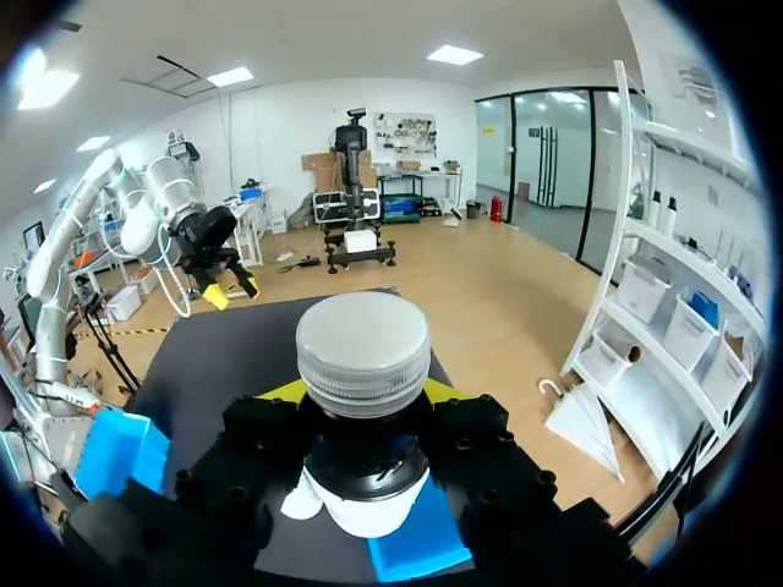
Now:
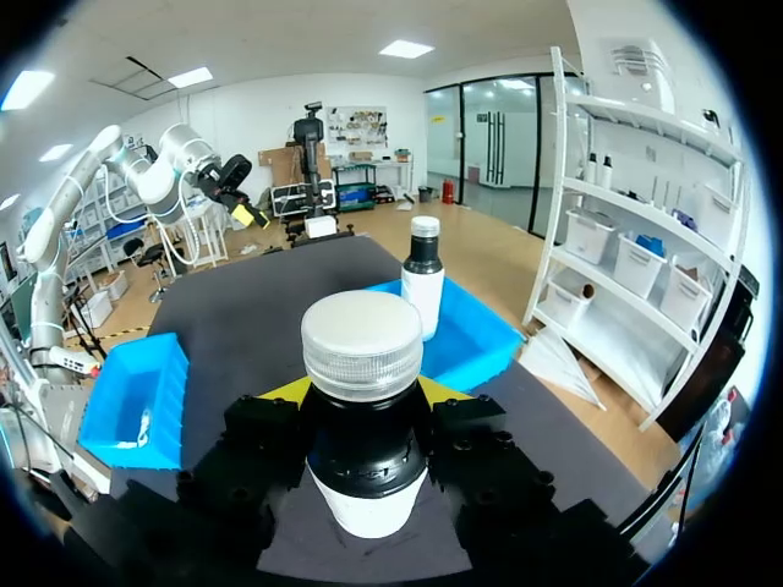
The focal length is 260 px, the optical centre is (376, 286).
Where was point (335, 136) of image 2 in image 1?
[382, 143]
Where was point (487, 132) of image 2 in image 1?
[539, 148]
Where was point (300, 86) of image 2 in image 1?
[345, 89]
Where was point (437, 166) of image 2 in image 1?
[487, 180]
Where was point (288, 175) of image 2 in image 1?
[330, 182]
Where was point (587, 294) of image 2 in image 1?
[633, 357]
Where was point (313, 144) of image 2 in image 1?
[356, 154]
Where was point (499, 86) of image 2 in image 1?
[552, 98]
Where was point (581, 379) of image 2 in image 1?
[608, 446]
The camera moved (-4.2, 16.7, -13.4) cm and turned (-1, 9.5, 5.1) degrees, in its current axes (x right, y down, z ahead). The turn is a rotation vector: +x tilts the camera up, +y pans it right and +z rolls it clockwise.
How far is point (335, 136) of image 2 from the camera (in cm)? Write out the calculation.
In image 1: (382, 143)
Lens distortion: too large to triangulate
Depth: about 398.4 cm
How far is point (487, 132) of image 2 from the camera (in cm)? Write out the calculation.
In image 1: (539, 148)
Lens distortion: too large to triangulate
Depth: about 331.8 cm
